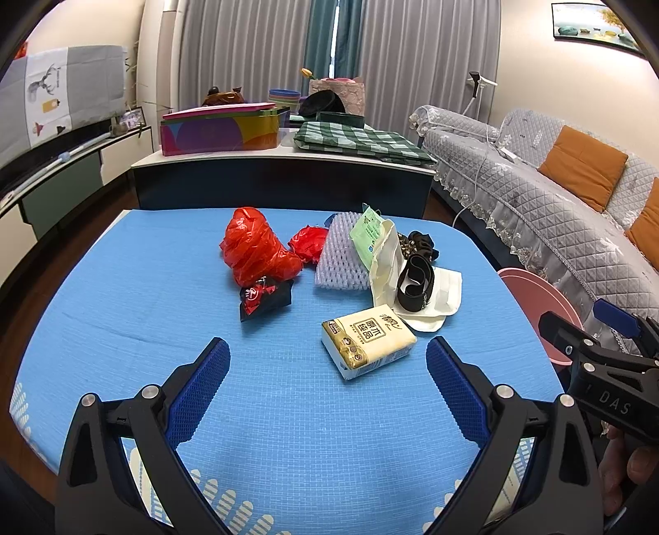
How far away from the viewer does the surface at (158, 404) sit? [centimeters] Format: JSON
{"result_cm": 5.6}
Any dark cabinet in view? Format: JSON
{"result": true}
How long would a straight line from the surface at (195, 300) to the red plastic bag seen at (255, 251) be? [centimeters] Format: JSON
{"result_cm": 9.3}
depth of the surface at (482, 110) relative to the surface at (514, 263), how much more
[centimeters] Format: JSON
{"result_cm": 97.8}
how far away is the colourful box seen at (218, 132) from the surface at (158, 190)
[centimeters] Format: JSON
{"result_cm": 16.6}
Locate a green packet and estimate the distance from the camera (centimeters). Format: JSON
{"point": [367, 237], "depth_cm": 28.2}
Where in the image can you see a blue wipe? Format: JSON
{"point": null}
